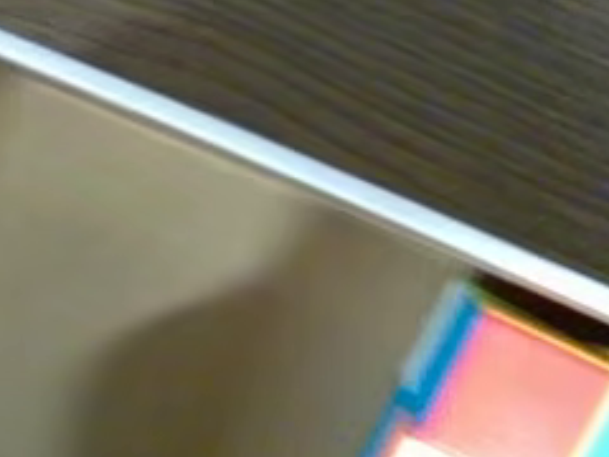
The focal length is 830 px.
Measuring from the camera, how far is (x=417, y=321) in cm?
19.5

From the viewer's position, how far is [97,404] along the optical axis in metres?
0.200

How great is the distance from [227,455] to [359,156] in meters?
0.079

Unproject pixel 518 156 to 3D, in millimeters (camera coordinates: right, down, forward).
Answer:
(47, -16, 194)

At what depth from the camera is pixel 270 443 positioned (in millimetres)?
197

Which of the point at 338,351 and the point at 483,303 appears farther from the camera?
the point at 338,351

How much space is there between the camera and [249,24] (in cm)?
19.8

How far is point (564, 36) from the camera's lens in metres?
0.194

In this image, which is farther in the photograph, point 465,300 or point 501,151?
point 501,151

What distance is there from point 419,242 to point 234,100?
0.179 ft

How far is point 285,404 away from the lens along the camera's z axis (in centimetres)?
19.7

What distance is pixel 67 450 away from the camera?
0.201 metres

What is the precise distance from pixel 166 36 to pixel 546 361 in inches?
4.55

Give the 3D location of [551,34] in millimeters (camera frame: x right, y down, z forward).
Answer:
(54, -42, 194)

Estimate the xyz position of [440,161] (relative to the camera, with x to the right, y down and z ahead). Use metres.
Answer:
(0.030, -0.015, 0.195)

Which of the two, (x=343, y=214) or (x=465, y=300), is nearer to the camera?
(x=465, y=300)

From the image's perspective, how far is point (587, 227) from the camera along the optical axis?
0.634ft

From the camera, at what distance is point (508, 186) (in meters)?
0.194

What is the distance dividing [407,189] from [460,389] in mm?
64

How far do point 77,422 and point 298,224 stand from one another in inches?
2.94

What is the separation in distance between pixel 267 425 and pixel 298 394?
0.011m
